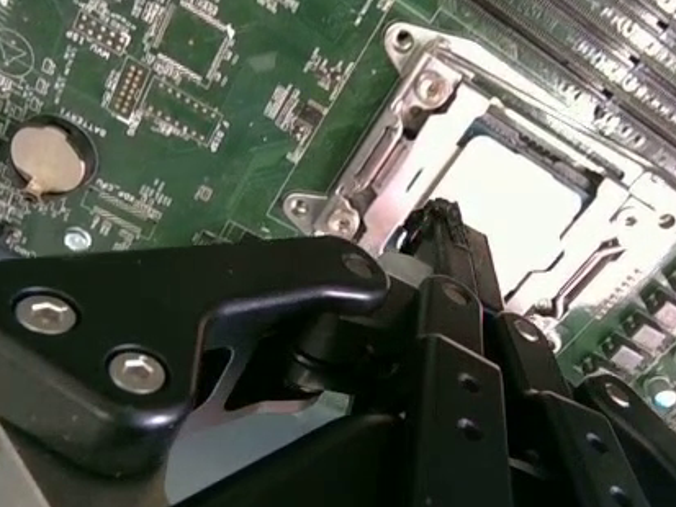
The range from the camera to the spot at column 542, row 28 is 0.163 m.
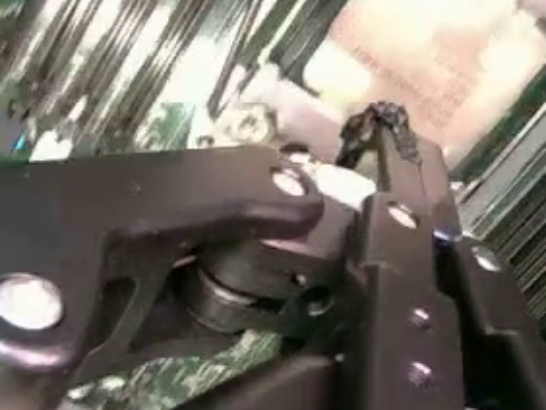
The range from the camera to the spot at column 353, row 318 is 0.097 m.
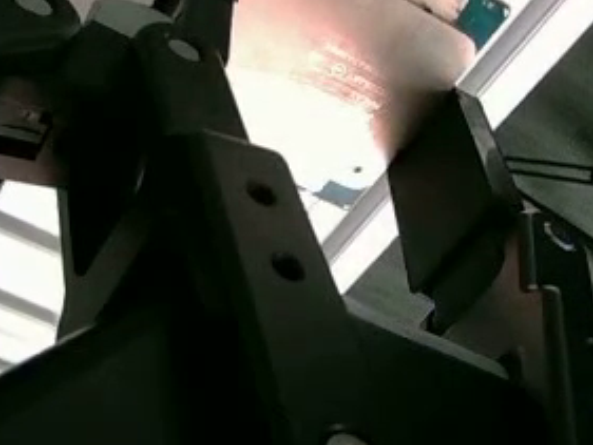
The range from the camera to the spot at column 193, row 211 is 0.086 m.
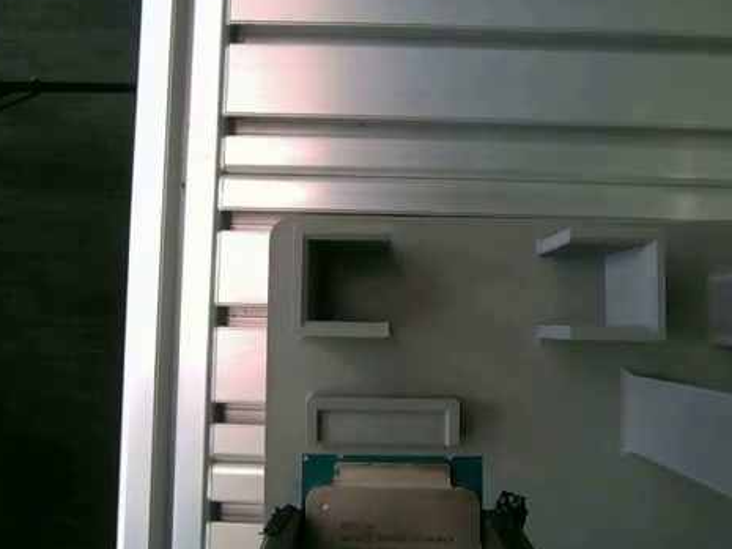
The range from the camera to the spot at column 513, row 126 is 0.264 m.
